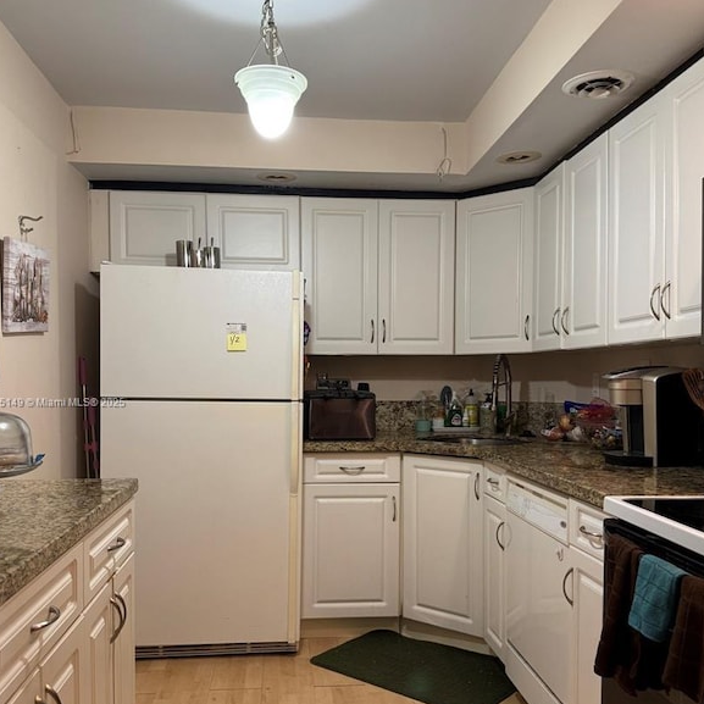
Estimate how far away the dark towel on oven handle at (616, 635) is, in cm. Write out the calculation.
Opposite edges: (638, 547), (625, 691)
Real size ≈ 32.5 cm
Size in the image = sqrt((638 - 625)^2 + (691 - 547)^2) = 145 px
Focal length ≈ 710 px
Distance = focal length * real size / size in the image = 710 * 32.5 / 145 = 159.1 cm
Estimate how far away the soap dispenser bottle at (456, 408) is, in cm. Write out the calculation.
Opposite edges: (455, 393), (454, 427)
Real size ≈ 18.3 cm
Size in the image = sqrt((455 - 454)^2 + (427 - 393)^2) = 34 px
Distance = focal length * real size / size in the image = 710 * 18.3 / 34 = 382.1 cm
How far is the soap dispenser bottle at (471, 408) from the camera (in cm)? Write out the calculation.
Opposite edges: (470, 388), (470, 428)
Real size ≈ 21.7 cm
Size in the image = 428 - 388 = 40 px
Distance = focal length * real size / size in the image = 710 * 21.7 / 40 = 385.2 cm
